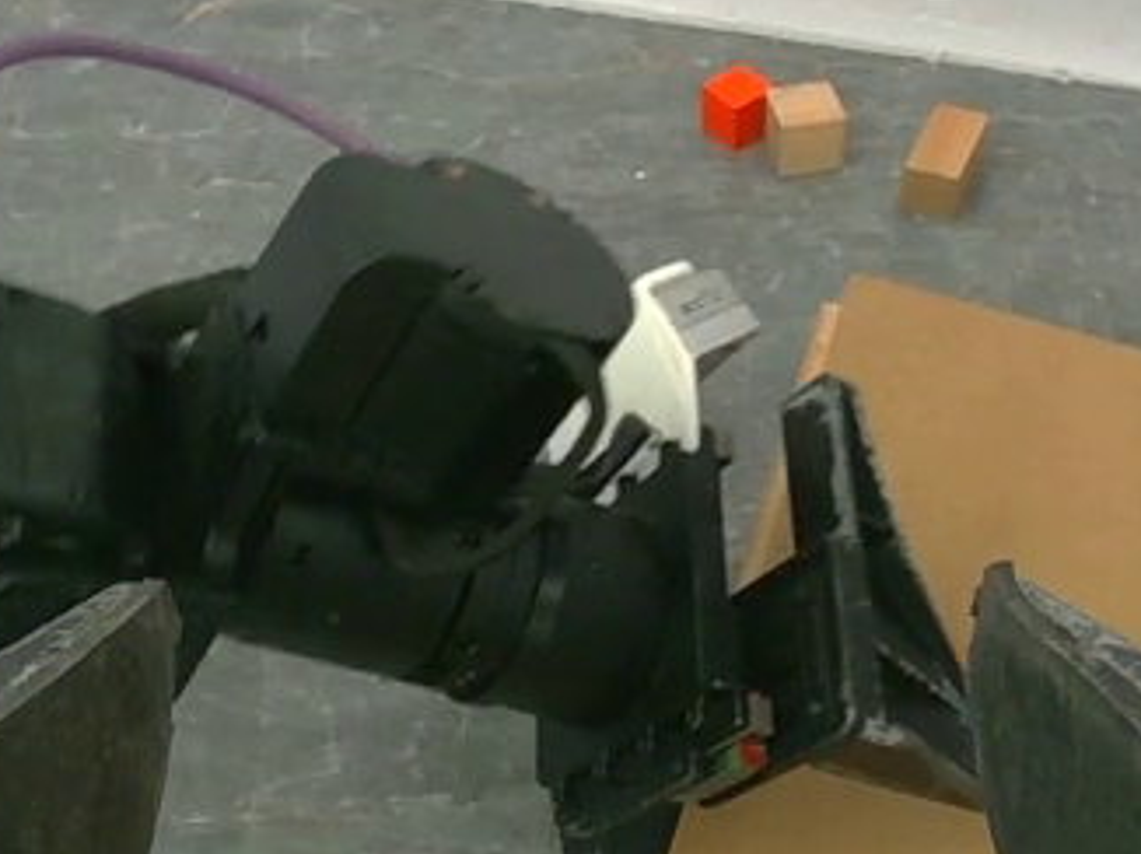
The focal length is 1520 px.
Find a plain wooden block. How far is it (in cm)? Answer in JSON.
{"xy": [936, 176], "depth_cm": 65.8}
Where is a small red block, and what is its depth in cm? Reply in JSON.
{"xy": [729, 89], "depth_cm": 70.1}
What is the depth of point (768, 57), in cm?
76.0
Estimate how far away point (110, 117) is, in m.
0.760
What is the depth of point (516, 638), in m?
0.355
